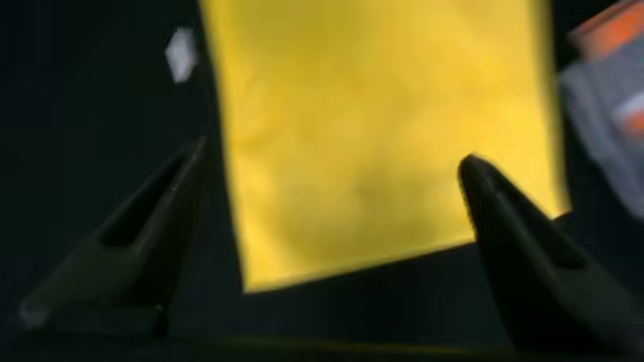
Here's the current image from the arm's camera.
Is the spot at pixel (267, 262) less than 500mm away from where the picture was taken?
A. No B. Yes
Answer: B
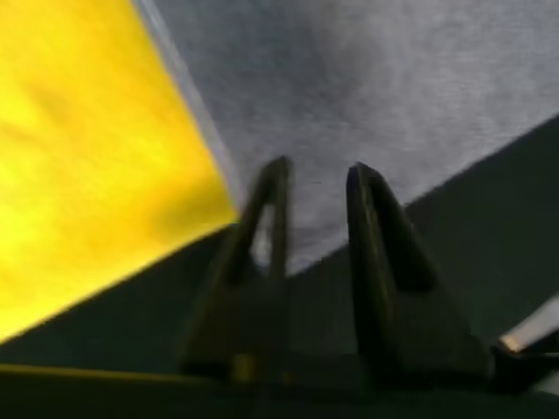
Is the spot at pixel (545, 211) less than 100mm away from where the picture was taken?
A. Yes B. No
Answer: B
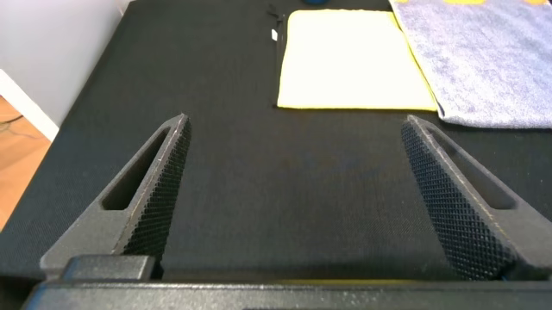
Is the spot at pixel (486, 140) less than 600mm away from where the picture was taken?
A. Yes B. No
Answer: A
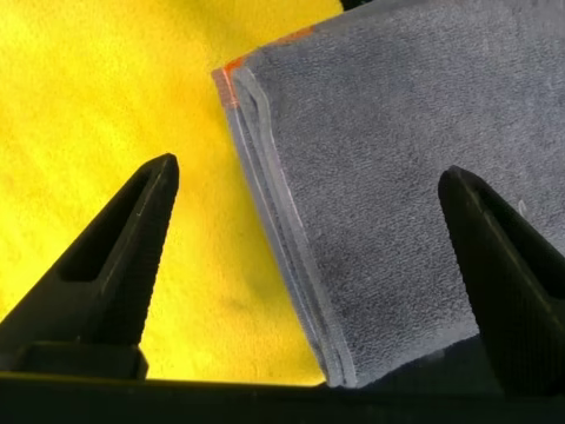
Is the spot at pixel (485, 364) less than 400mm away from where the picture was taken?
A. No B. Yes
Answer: B
